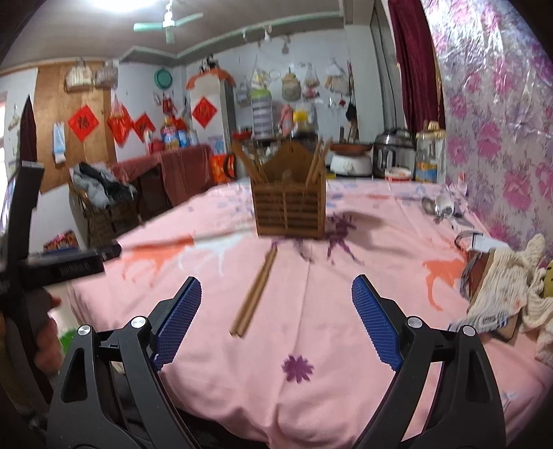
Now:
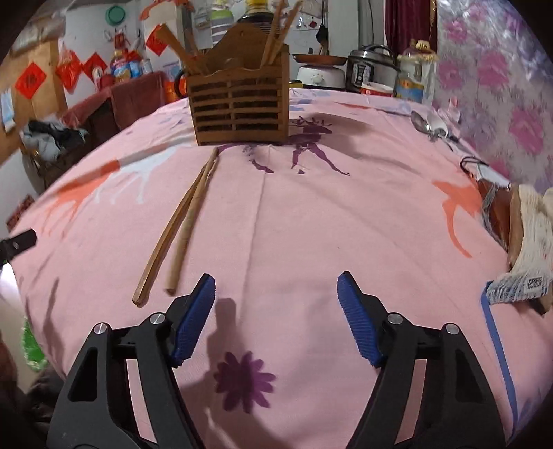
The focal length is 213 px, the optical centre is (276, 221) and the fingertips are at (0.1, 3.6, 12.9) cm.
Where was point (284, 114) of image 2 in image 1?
[322, 218]
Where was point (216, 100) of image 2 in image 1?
[274, 204]
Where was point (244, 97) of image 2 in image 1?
[294, 205]
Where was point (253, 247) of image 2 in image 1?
[303, 308]
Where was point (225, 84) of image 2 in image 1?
[281, 194]
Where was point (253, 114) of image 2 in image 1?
[300, 218]
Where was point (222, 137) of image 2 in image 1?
[276, 232]
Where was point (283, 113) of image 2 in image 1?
[321, 218]
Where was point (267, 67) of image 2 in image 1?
[311, 185]
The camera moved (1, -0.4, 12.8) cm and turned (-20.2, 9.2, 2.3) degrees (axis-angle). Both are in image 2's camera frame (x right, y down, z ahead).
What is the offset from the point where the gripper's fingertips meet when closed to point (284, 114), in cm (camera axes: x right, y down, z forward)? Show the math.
In image 1: (322, 218)
Lens distortion: too large to triangulate
Depth by eye ≈ 27.1 cm
Right of the camera ≈ 1.1 cm
Down from the camera ≈ -14.9 cm
From the fingertips = (right, down, depth) - fingertips = (1.1, -14.9, 27.1) - (0.1, 3.6, 12.9) = (1.0, -18.5, 14.2) cm
If I closed now, would that point be between the fingertips? no
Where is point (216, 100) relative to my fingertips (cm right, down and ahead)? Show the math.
In image 1: (274, 204)
Lens distortion: too large to triangulate
Depth by eye ≈ 26.2 cm
Right of the camera ≈ -8.7 cm
Down from the camera ≈ -17.3 cm
From the fingertips = (right, down, depth) - fingertips = (-8.7, -17.3, 26.2) - (0.1, 3.6, 12.9) = (-8.8, -20.9, 13.3) cm
If I closed now, would that point be between the fingertips? no
